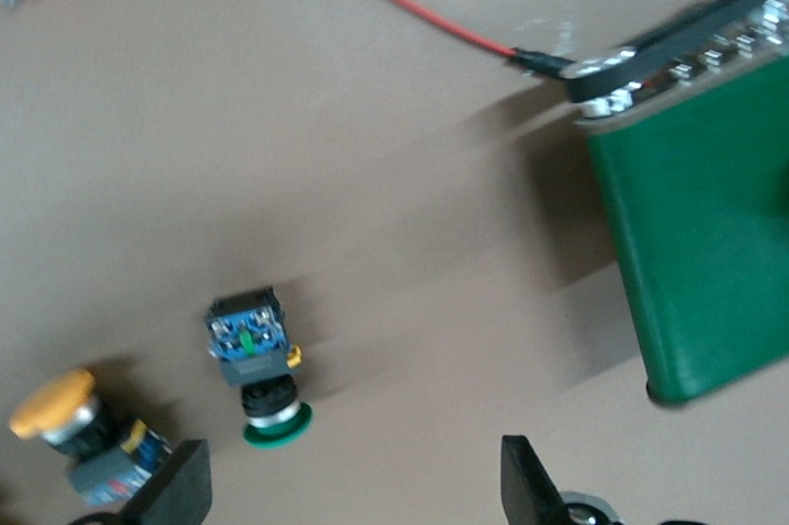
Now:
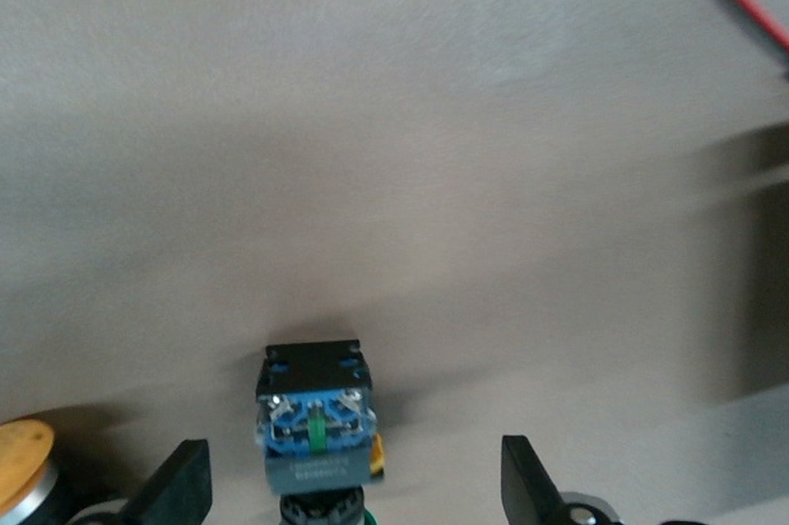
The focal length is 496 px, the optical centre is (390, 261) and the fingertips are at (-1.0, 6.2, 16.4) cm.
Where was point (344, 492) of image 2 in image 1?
[276, 382]
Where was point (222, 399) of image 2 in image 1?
[193, 341]
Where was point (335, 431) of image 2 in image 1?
[258, 339]
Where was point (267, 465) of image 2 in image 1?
[220, 367]
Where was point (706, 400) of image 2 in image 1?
[541, 292]
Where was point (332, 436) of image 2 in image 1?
[256, 343]
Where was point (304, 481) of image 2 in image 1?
[245, 374]
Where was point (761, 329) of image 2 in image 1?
[563, 236]
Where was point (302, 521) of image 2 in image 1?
[252, 404]
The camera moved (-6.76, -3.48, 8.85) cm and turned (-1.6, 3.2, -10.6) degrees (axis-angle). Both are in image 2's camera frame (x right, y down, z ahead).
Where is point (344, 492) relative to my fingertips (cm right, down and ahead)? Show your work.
In image 1: (276, 382)
Lens distortion: small
Corrected for the turn = (276, 382) rotated by (1.6, -3.2, 10.6) degrees = (228, 344)
Parallax in y = 344 - 492 = -148 px
Pixels from centre = 344 - 261 = 83 px
Depth = (focal length * move down - pixels from centre * move ahead) / parallax = (496 * (-3.48) - 83 * 8.85) / (-148) = (-1726.08 - 734.55) / (-148) = -2460.63 / (-148) = 16.6 cm
Right of the camera = (x - centre x) * depth / focal length = (344 - 390) * 16.6 / 496 = -1.5 cm
Down from the camera = (y - centre y) * depth / focal length = (492 - 261) * 16.6 / 496 = 7.7 cm
Offset = (right, down, depth) - fingertips = (-1.5, 7.7, 16.6) - (-1.0, 6.2, 16.4) = (-0.5, 1.5, 0.2) cm
Between the fingers? maybe
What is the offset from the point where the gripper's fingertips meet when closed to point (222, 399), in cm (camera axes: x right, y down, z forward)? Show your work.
In image 1: (193, 341)
Lens distortion: small
Corrected for the turn = (193, 341) rotated by (1.6, -3.2, 10.6) degrees = (151, 288)
Parallax in y = 288 - 399 = -111 px
Pixels from centre = 288 - 261 = 27 px
Depth = (focal length * move down - pixels from centre * move ahead) / parallax = (496 * (-3.48) - 27 * 8.85) / (-111) = (-1726.08 - 238.95) / (-111) = -1965.03 / (-111) = 17.7 cm
Right of the camera = (x - centre x) * depth / focal length = (222 - 390) * 17.7 / 496 = -6.0 cm
Down from the camera = (y - centre y) * depth / focal length = (399 - 261) * 17.7 / 496 = 4.9 cm
Offset = (right, down, depth) - fingertips = (-6.0, 4.9, 17.7) - (-1.0, 6.2, 16.4) = (-5.0, -1.3, 1.3) cm
Between the fingers? maybe
